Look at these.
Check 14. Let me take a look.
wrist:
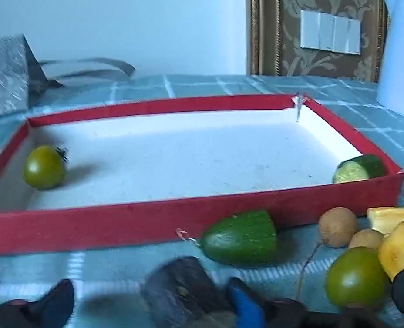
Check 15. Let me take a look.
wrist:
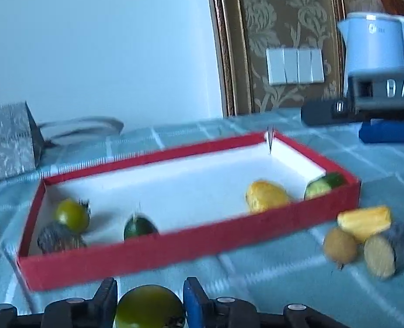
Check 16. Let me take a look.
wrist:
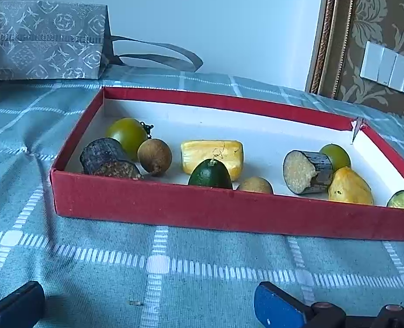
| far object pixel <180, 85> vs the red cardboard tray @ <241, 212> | pixel <180, 85> |
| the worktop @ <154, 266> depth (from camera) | 174 mm |
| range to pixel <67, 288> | 147 mm |
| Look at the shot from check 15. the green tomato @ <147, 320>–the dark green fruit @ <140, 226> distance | 130 mm |
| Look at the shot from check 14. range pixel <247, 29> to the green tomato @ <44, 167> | 568 mm |
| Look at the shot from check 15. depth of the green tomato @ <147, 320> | 114 mm |
